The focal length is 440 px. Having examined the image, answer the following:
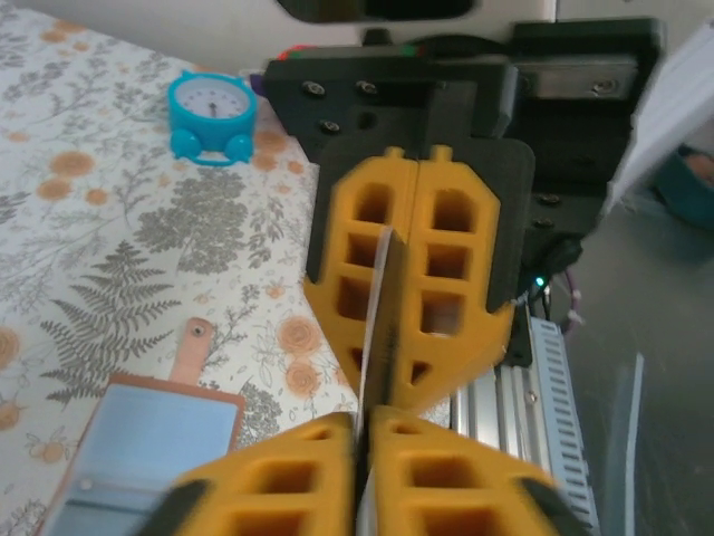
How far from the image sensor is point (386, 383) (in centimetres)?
10.3

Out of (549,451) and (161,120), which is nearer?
(549,451)

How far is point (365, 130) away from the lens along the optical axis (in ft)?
0.38

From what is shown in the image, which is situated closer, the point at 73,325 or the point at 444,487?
the point at 444,487

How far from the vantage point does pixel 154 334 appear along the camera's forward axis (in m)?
0.37

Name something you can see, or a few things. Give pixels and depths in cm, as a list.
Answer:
- card holder [144,448]: 30.8 cm

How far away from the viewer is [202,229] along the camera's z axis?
449 millimetres

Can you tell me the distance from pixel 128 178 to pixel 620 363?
57.4 cm

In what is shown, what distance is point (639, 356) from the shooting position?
1.629 feet

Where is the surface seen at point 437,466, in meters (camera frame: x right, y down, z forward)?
(0.014, 0.032, 0.071)

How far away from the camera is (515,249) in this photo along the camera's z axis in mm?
98

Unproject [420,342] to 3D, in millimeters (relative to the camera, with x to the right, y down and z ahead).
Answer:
(16, 17, 103)

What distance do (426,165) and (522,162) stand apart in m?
0.02

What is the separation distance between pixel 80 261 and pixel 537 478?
427 millimetres

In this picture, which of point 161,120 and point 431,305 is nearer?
point 431,305

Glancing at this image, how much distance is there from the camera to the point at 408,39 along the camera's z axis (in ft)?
0.40

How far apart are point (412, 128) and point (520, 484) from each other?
83mm

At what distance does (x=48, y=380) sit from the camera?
325 millimetres
